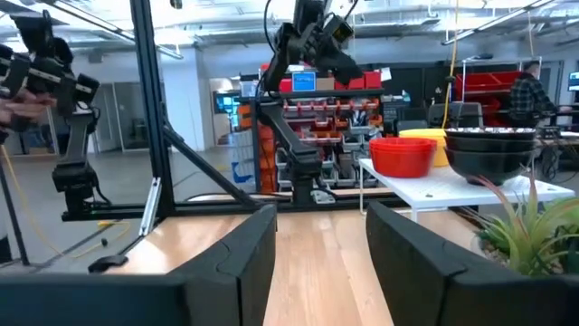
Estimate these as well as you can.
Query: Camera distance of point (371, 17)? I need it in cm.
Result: 412.7 cm
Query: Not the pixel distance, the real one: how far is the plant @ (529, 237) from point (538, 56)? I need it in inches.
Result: 203.6 in
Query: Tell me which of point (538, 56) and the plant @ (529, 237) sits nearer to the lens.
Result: the plant @ (529, 237)
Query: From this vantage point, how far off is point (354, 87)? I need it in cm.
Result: 219.3 cm
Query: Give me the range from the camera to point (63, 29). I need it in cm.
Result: 432.1 cm
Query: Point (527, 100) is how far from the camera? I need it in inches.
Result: 120.8 in
